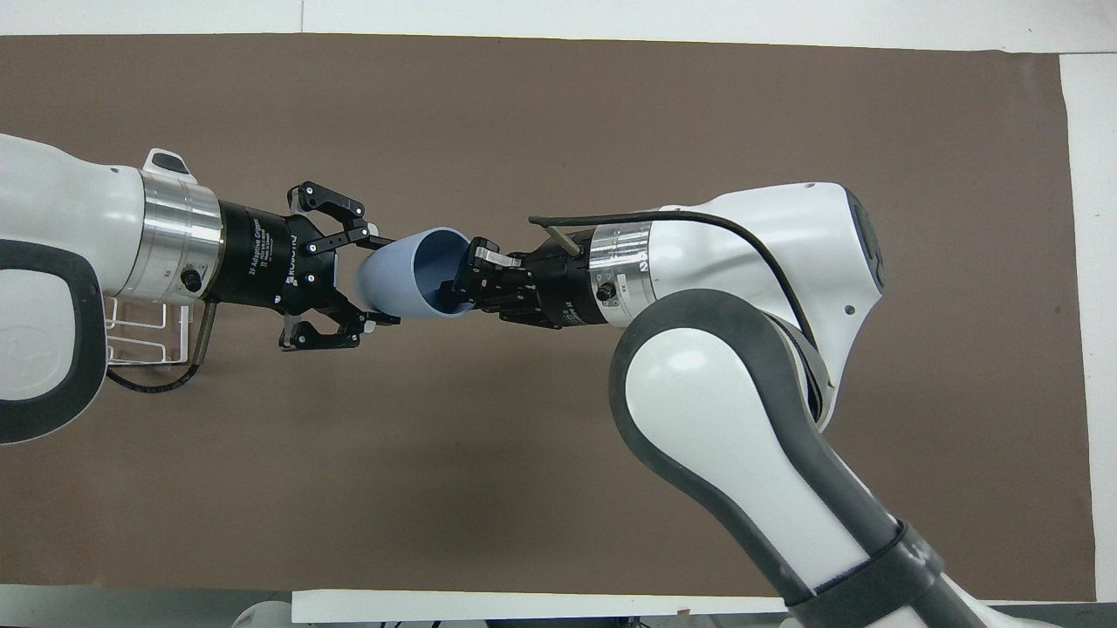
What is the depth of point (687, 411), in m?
0.286
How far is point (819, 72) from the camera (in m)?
0.886
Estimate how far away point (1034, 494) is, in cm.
83.8
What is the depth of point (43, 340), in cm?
32.1
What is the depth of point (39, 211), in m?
0.331
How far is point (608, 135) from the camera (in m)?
0.877
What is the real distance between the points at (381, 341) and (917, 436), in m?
0.772
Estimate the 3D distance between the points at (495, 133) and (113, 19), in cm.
60.7
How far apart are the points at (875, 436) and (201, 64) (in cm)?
112.4
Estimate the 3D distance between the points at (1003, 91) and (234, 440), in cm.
122.3
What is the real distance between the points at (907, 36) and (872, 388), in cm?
53.0
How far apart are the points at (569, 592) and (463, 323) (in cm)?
40.1
